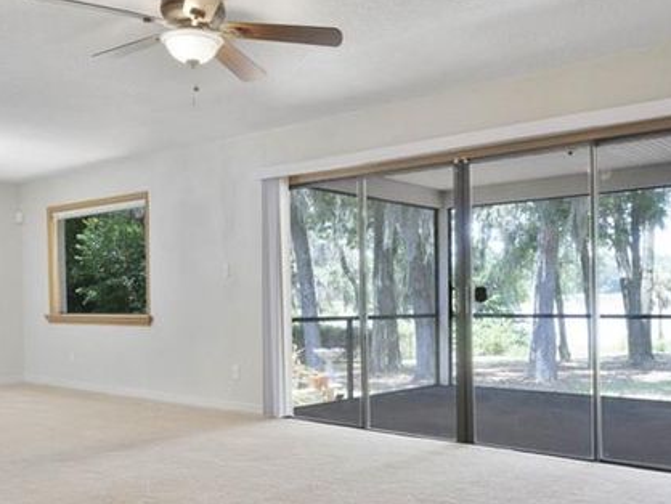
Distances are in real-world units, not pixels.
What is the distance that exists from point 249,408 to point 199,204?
192 centimetres

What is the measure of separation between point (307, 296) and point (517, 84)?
2.46 metres

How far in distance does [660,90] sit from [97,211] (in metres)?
5.82

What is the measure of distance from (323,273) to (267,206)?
728 mm

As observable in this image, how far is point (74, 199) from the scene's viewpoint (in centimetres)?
814

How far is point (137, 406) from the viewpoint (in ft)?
22.0

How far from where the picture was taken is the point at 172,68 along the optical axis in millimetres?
4519

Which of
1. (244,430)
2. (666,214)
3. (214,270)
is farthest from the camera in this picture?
(214,270)

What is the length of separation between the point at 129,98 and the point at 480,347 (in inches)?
117

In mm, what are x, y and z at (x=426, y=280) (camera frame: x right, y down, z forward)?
(697, 224, 5592)

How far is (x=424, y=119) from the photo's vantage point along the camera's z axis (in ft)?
17.2

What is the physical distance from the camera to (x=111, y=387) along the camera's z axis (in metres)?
7.67

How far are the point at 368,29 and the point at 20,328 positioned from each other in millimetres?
6736

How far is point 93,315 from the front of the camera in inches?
314

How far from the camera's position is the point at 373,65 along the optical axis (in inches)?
176

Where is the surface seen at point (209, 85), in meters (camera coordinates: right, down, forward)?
(-0.83, -1.09, 4.94)

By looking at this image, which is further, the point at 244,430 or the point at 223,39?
the point at 244,430

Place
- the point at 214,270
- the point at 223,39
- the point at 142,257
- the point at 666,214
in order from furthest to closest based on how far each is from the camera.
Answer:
the point at 142,257 → the point at 214,270 → the point at 666,214 → the point at 223,39

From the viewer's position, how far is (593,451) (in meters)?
4.45

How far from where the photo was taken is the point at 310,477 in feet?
13.4

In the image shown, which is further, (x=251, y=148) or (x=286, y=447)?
(x=251, y=148)

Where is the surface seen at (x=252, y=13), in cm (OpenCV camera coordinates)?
(-39, -114, 362)

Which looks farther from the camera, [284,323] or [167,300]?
[167,300]
